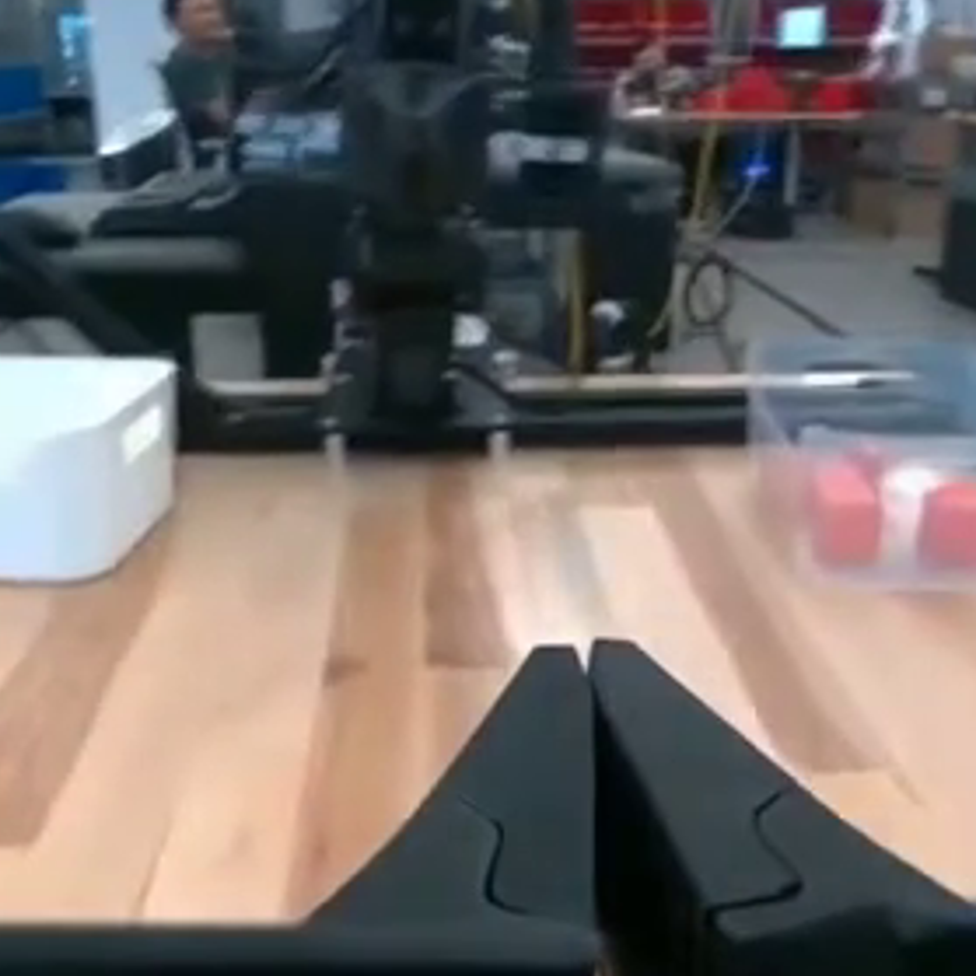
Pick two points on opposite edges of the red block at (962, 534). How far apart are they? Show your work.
Physical size ≈ 4.4 cm
Opposite edges: (962, 481), (962, 568)
Size in pixels = 568 − 481 = 87 px
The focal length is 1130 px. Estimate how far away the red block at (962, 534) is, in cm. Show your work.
Depth = focal length × physical size / size in pixels = 1130 × 4.4 / 87 = 57.1 cm
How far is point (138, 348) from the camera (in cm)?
73.0
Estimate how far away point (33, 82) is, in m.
4.570
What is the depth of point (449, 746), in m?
0.429
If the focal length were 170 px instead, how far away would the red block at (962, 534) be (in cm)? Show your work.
Depth = focal length × physical size / size in pixels = 170 × 4.4 / 87 = 8.6 cm
